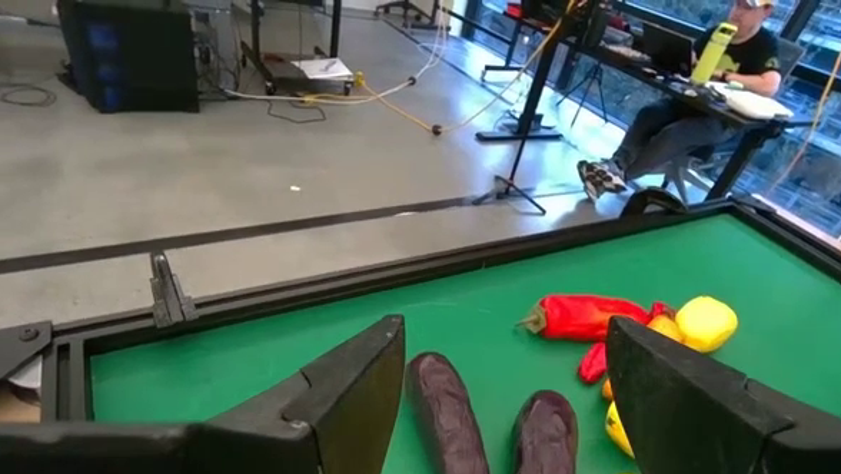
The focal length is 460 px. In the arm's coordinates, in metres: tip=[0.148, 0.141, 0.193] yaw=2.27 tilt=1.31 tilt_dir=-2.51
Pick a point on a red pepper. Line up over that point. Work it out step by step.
Red pepper: pixel (569, 317)
Spot straight below the gripper: below the image
Offset right in the image ≈ 0.129 m
Offset up in the image ≈ 0.219 m
Image right, in the arm's axes = (cos(yaw), sin(yaw)) = (cos(2.27), sin(2.27)) = (-0.644, 0.765)
Image up, in the arm's axes = (-sin(yaw), cos(yaw)) = (-0.765, -0.644)
Move = offset right × image right + offset up × image up = 0.129 × (-0.644, 0.765) + 0.219 × (-0.765, -0.644) = (-0.251, -0.042) m
Goal = tip + move = (0.148, 0.141) + (-0.251, -0.042) = (-0.103, 0.099) m
Distance to move = √((-0.251)² + (-0.042)²) = 0.254 m
Lined up already (within 0.02 m)? 0.254 ≥ 0.02, so no
